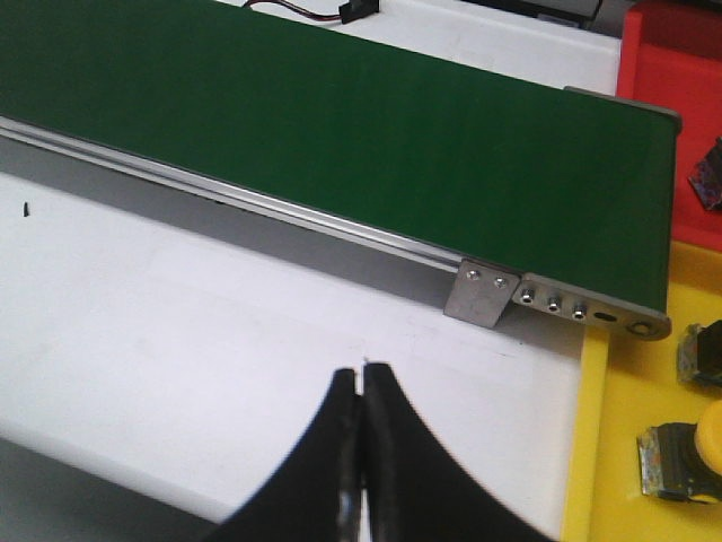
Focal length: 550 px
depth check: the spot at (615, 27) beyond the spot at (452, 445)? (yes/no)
Yes.
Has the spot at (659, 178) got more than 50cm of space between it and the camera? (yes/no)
No.
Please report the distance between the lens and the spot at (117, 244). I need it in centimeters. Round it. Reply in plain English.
The scene depth at the spot at (117, 244) is 39cm.
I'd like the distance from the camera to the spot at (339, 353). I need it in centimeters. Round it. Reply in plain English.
The estimated depth of the spot at (339, 353) from the camera is 35cm.
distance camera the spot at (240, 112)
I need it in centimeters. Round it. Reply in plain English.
The distance between the lens and the spot at (240, 112) is 36cm.
